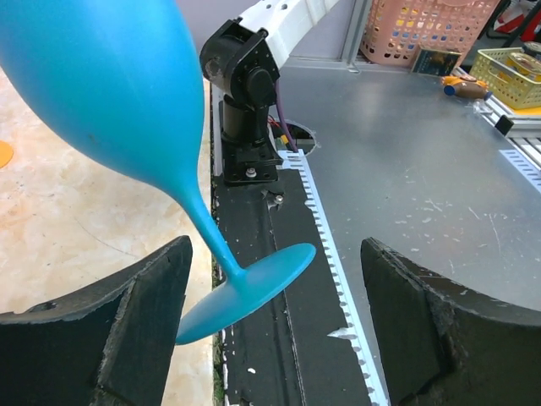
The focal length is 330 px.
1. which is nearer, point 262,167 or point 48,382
point 48,382
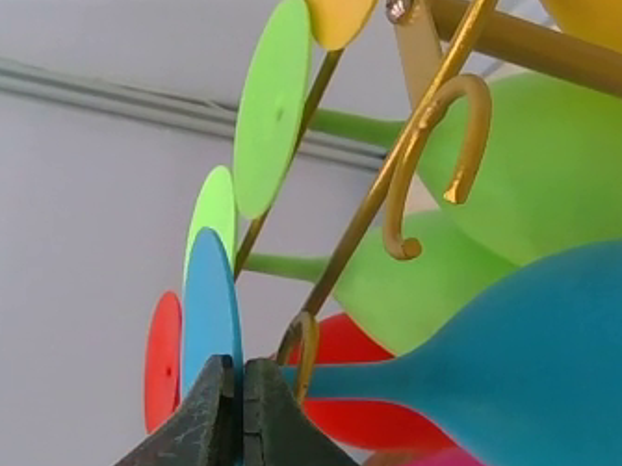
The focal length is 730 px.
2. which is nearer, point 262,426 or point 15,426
point 262,426
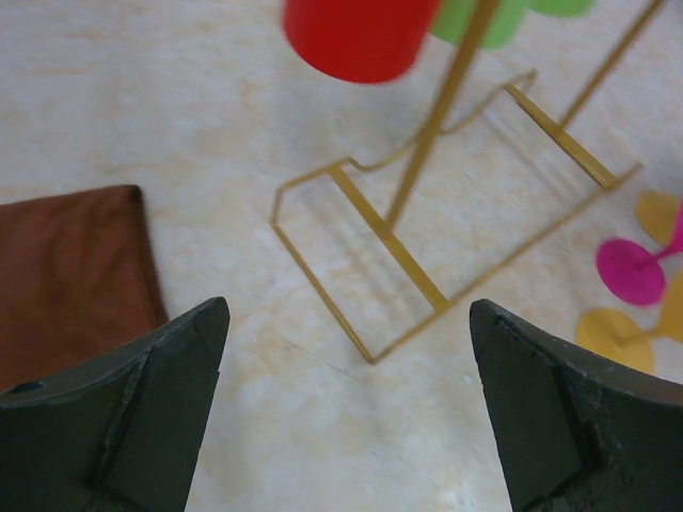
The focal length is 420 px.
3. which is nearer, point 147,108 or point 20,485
point 20,485
